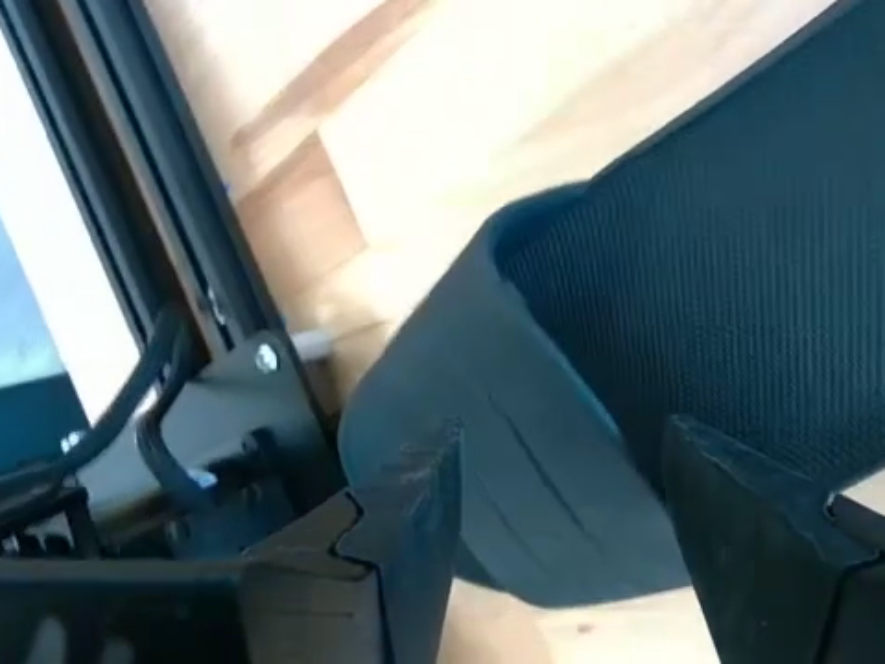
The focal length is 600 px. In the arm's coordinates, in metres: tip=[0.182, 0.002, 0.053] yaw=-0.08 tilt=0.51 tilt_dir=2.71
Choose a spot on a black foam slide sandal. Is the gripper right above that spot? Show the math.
Black foam slide sandal: pixel (784, 316)
Where the gripper would land: (646, 363)
Error right in the picture: about 0.036 m
Error up in the picture: about 0.022 m
Picture right, in the arm's axes = (cos(yaw), sin(yaw)) = (cos(-0.08), sin(-0.08)) = (0.997, -0.080)
Picture up, in the arm's axes = (-sin(yaw), cos(yaw)) = (0.080, 0.997)
Move = error right * picture right + error up * picture up = 0.036 * (0.997, -0.080) + 0.022 * (0.080, 0.997) = (0.038, 0.019) m
New position = tip + move = (0.182, 0.002) + (0.038, 0.019) = (0.220, 0.021) m
Length of the move = sqrt(0.038^2 + 0.019^2) = 0.042 m
Lined up (within 0.02 m)? 0.042 >= 0.02, so no
